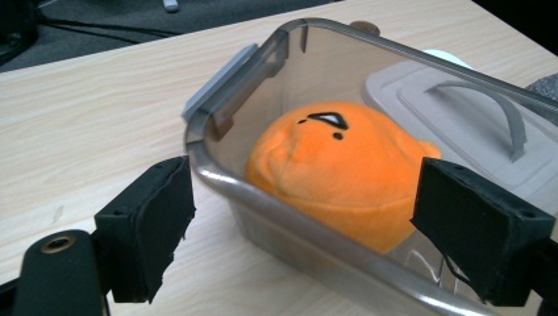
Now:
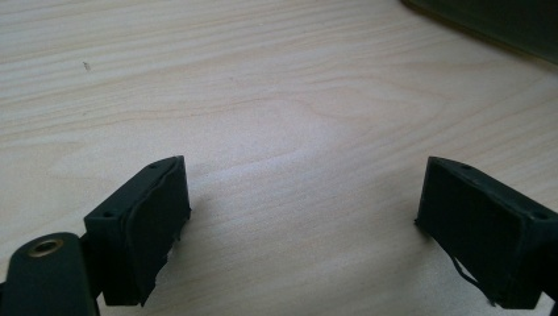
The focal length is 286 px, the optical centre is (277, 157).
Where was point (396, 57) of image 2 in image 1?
[236, 275]
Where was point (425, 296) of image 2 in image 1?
out of view
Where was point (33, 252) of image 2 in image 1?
on the gripper
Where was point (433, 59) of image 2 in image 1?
[257, 274]
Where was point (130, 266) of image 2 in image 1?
on the gripper
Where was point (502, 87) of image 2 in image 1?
[292, 291]
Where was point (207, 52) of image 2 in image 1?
hidden
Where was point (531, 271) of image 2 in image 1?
on the gripper
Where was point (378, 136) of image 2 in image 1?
out of view
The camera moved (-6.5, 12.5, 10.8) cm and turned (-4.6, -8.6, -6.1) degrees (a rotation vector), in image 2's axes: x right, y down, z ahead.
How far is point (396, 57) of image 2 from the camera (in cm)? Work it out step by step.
Match in image 1: (236, 275)
Lens distortion: small
Corrected for the turn = (236, 275) rotated by (4.6, 8.6, 6.1) degrees = (269, 245)
Parallax in y = 245 - 57 = 188 px
Pixels from centre = 245 - 157 = 88 px
Depth = (focal length * move down - pixels from centre * move ahead) / parallax = (286 * 12.5 - 88 * 10.8) / 188 = (3575 - 950.4) / 188 = 2624.6 / 188 = 14.0 cm
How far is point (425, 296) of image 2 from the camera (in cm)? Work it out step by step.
Match in image 1: out of view, so can't triangulate
Depth by eye ≈ 9.0 cm
